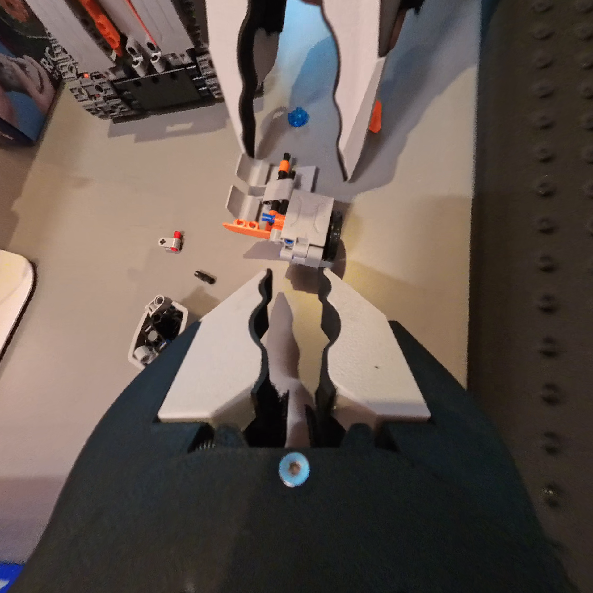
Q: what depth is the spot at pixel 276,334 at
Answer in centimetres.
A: About 16.9 centimetres from the camera.
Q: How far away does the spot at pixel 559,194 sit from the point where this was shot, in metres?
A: 0.137 metres.
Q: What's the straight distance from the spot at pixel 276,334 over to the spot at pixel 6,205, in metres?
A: Roughly 0.302 metres in a straight line.
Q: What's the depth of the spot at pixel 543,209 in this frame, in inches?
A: The camera is 5.4 inches from the spot at pixel 543,209.
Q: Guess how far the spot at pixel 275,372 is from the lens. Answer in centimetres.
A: The spot at pixel 275,372 sits about 16.4 centimetres away.
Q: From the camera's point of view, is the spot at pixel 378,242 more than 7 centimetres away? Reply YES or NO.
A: YES.
